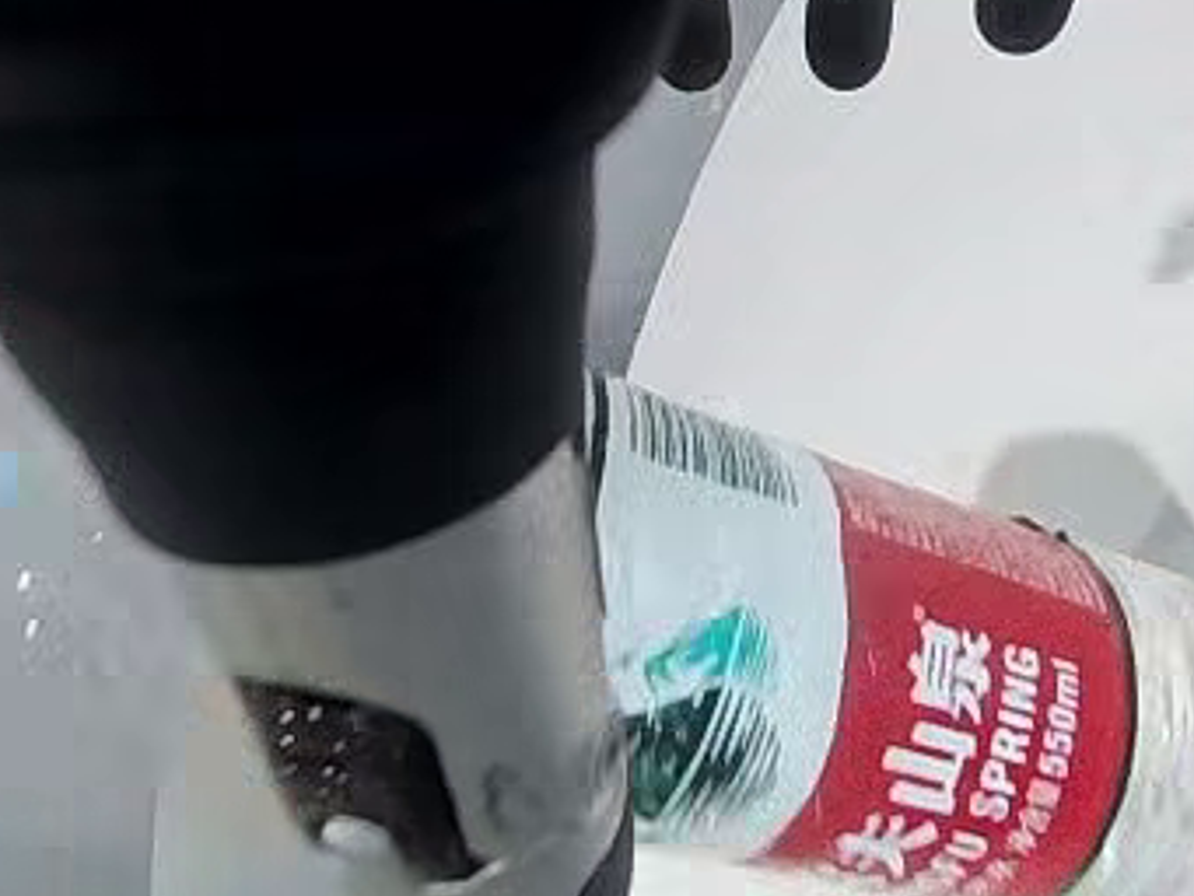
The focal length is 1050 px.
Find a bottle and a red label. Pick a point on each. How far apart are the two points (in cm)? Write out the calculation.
Bottle: pixel (891, 687), depth ~ 13.2 cm
Red label: pixel (975, 771), depth ~ 13.8 cm
Offset in the image plane ~ 1.8 cm
Depth offset = 13.8 - 13.2 = 0.6 cm
Total distance = sqrt(offset in the image plane**2 + depth offset**2) = sqrt(1.8**2 + 0.6**2) = 1.9 cm
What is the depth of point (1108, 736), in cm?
14.7
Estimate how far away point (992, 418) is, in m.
0.280
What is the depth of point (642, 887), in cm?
34.6
